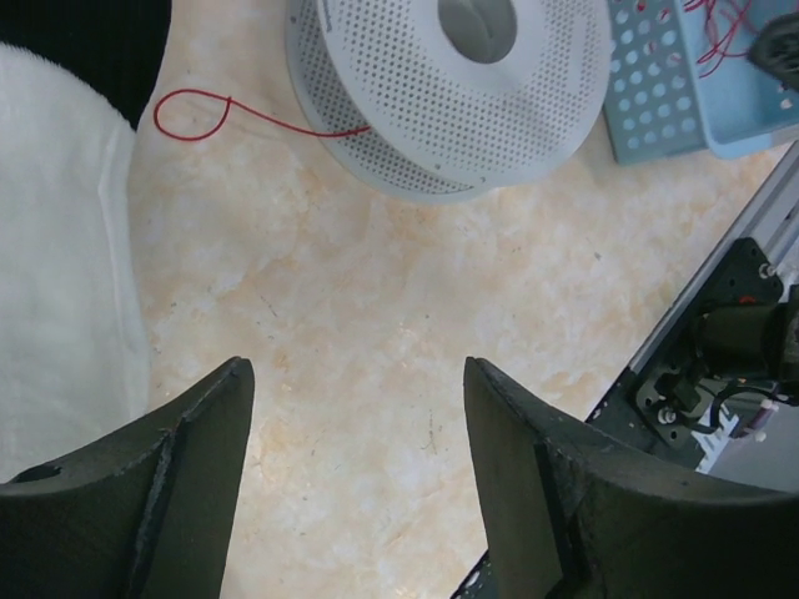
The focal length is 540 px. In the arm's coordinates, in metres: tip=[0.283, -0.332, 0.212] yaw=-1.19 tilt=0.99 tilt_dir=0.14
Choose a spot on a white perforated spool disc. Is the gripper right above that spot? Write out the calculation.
White perforated spool disc: pixel (483, 121)
Spot straight below the gripper: (249, 353)
Gap right in the image ≈ 0.121 m
Gap up in the image ≈ 0.135 m
Image right, in the arm's axes = (cos(yaw), sin(yaw)) = (cos(-1.19), sin(-1.19)) = (0.372, -0.928)
Image up, in the arm's axes = (-sin(yaw), cos(yaw)) = (0.928, 0.372)
Move = gap right × image right + gap up × image up = 0.121 × (0.372, -0.928) + 0.135 × (0.928, 0.372) = (0.170, -0.062) m
Goal = tip + move = (0.283, -0.332) + (0.170, -0.062) = (0.453, -0.394) m
Distance to move = √(0.170² + (-0.062)²) = 0.181 m
Lined up (within 0.02 m)? 0.181 ≥ 0.02, so no
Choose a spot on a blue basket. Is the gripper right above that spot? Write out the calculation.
Blue basket: pixel (678, 111)
Spot straight below the gripper: (249, 353)
Gap right in the image ≈ 0.280 m
Gap up in the image ≈ 0.167 m
Image right, in the arm's axes = (cos(yaw), sin(yaw)) = (cos(-1.19), sin(-1.19)) = (0.372, -0.928)
Image up, in the arm's axes = (-sin(yaw), cos(yaw)) = (0.928, 0.372)
Move = gap right × image right + gap up × image up = 0.280 × (0.372, -0.928) + 0.167 × (0.928, 0.372) = (0.259, -0.198) m
Goal = tip + move = (0.283, -0.332) + (0.259, -0.198) = (0.542, -0.530) m
Distance to move = √(0.259² + (-0.198)²) = 0.326 m
Lined up (within 0.02 m)? 0.326 ≥ 0.02, so no
